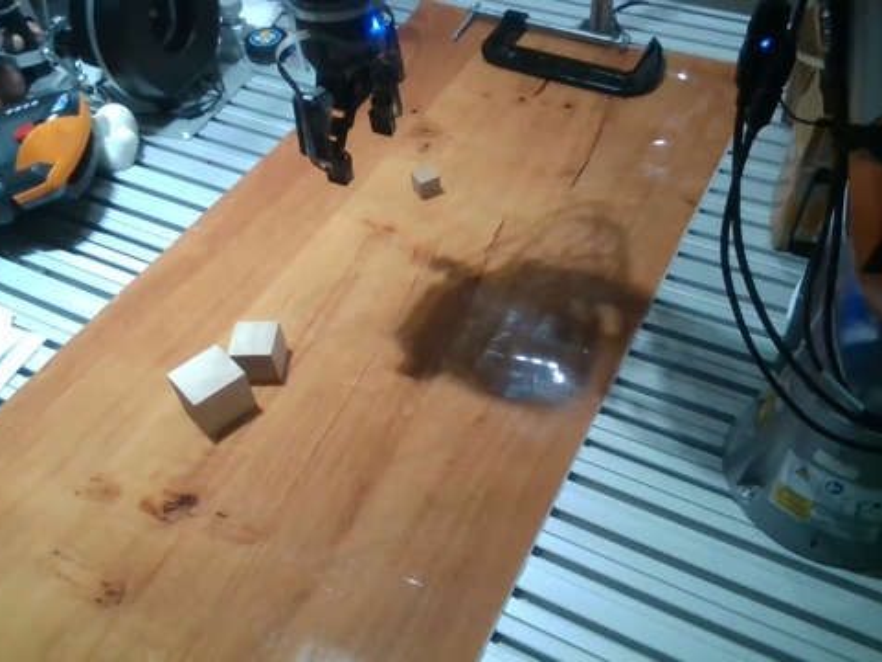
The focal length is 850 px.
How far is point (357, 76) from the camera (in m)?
0.771
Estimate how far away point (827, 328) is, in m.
0.690
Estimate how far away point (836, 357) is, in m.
0.678
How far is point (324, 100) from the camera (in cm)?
74.7
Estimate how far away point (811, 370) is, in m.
0.691
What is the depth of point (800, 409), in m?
0.704
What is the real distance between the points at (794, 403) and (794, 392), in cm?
1.0
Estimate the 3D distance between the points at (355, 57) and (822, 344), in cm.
45.9
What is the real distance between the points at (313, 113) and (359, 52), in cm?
6.5
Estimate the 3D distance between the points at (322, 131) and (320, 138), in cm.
0.7
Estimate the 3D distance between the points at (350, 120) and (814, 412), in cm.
47.6
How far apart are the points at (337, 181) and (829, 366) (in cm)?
46.7
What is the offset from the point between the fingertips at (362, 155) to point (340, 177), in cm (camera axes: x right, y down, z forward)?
-1.6, 2.9, -3.9
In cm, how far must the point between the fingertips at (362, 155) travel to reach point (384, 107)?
5.3
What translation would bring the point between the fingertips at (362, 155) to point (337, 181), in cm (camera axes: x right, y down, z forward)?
-1.9, 3.3, -4.1
